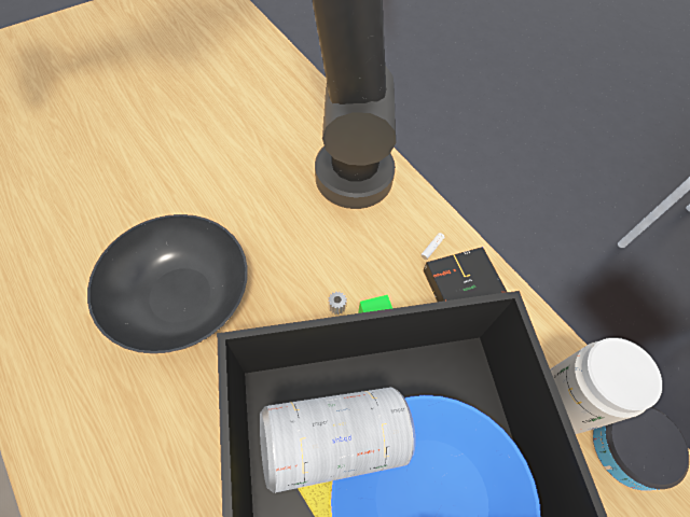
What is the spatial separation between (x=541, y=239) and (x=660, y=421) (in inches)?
52.11

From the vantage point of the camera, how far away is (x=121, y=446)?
0.479 metres

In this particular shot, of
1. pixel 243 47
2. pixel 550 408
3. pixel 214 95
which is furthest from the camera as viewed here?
pixel 243 47

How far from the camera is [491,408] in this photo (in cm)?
51.1

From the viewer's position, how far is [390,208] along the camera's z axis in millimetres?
646

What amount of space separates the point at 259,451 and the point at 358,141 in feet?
1.201

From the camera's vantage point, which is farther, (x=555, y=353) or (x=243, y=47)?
(x=243, y=47)

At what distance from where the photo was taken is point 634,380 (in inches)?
16.03

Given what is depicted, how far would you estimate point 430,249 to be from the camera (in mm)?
603

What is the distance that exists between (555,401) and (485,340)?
138mm

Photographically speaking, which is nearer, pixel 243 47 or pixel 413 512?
pixel 413 512

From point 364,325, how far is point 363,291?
0.135 m

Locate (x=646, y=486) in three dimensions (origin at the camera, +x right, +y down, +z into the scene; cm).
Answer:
(30.2, 22.9, 45.2)

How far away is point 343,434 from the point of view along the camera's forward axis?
13.99 inches

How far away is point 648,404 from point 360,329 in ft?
0.869

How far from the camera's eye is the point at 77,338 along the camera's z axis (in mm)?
535

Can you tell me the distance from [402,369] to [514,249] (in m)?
1.301

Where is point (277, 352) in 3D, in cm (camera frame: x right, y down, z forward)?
(-7.1, 10.0, 47.5)

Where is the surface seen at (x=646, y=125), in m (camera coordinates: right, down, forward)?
(1.366, -0.604, 2.040)

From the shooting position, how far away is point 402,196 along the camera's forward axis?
658mm

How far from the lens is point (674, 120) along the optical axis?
6.774 ft

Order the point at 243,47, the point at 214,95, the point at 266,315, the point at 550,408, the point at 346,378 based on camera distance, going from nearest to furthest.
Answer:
the point at 550,408
the point at 346,378
the point at 266,315
the point at 214,95
the point at 243,47

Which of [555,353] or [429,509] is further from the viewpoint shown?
[555,353]
